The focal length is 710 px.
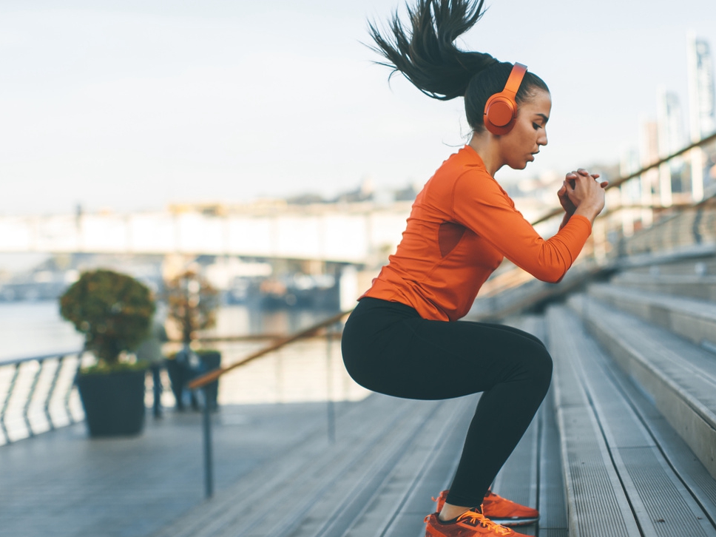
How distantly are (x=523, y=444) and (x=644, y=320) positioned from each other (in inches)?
106

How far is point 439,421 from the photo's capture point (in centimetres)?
511

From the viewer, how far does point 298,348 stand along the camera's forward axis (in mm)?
21182

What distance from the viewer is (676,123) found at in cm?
2854

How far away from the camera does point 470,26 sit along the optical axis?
2074 mm

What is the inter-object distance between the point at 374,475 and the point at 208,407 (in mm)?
1432

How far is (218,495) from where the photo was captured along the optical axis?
4.77 m

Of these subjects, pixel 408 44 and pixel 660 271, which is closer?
pixel 408 44

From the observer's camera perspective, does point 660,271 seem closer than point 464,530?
No

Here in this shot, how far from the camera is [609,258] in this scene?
16.1m

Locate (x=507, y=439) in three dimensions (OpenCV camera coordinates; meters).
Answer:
(0.41, 0.46, 1.91)

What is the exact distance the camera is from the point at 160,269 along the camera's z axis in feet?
172

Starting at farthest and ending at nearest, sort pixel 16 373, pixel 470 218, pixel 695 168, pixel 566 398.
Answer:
1. pixel 695 168
2. pixel 16 373
3. pixel 566 398
4. pixel 470 218

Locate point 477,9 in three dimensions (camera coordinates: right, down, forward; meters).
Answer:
(0.35, -0.77, 2.08)

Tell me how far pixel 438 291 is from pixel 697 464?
100 cm

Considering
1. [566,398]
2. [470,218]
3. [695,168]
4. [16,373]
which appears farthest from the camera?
[695,168]

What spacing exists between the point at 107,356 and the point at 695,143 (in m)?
5.75

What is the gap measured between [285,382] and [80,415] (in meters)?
3.73

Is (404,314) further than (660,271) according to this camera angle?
No

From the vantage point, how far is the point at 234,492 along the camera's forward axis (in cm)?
479

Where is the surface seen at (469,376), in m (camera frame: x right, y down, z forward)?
(0.30, 0.28, 1.86)

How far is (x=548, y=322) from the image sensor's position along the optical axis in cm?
827

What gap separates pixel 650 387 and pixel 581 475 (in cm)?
112
